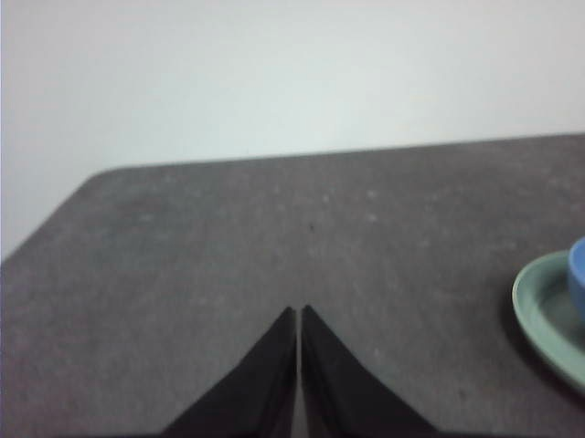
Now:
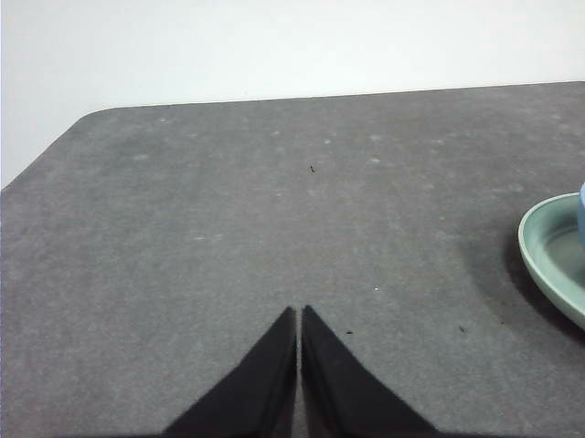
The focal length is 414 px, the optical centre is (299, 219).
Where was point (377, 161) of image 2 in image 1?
[375, 218]
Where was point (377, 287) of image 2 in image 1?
[376, 350]
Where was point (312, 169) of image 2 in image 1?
[311, 227]
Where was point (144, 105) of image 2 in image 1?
[150, 164]
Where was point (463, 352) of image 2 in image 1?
[464, 419]
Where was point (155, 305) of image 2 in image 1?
[159, 372]
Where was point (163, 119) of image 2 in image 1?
[168, 179]
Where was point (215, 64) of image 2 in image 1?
[218, 125]
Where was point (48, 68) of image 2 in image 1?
[60, 132]
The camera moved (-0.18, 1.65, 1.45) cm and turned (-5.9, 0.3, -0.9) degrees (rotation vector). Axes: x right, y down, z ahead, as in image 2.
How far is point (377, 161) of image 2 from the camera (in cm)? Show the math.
Same point in image 1: (375, 218)
Lens distortion: small
Corrected for the turn = (375, 218) rotated by (5.9, -0.3, 0.9) degrees = (374, 176)
Parallax in y = 176 − 161 = 15 px
Pixels from centre = 176 − 219 = -43 px
Depth = (focal length × move down − pixels from centre × move ahead) / parallax = (414 × 1.65 − (-43) × 1.45) / 15 = (683.1 − (-62.35)) / 15 = 745.45 / 15 = 49.7 cm
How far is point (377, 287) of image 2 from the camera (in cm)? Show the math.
Same point in image 1: (376, 350)
Lens distortion: small
Corrected for the turn = (376, 350) rotated by (5.9, -0.3, 0.9) degrees = (370, 305)
Parallax in y = 305 − 287 = 18 px
Pixels from centre = 305 − 219 = 86 px
Depth = (focal length × move down − pixels from centre × move ahead) / parallax = (414 × 1.65 − 86 × 1.45) / 18 = (683.1 − 124.7) / 18 = 558.4 / 18 = 31.0 cm
